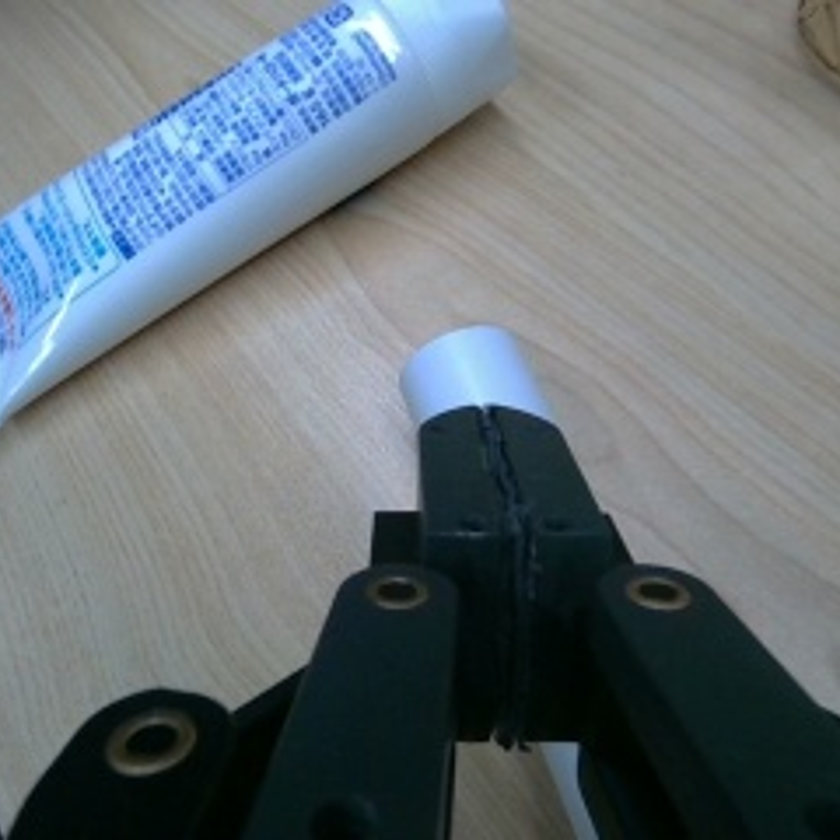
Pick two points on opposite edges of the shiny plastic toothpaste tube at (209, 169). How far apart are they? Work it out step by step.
Physical size ≈ 3.9 cm
Edge pixels: (170, 110), (262, 251)
Size in pixels = √((262 − 170)² + (251 − 110)²) = 168 px
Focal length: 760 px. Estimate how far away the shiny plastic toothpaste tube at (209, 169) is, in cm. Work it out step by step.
Depth = focal length × physical size ÷ size in pixels = 760 × 3.9 ÷ 168 = 17.6 cm
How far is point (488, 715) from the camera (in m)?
0.076
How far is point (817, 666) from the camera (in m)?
0.131
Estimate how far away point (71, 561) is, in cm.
16.0
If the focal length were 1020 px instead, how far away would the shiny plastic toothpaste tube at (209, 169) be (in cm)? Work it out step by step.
Depth = focal length × physical size ÷ size in pixels = 1020 × 3.9 ÷ 168 = 23.7 cm
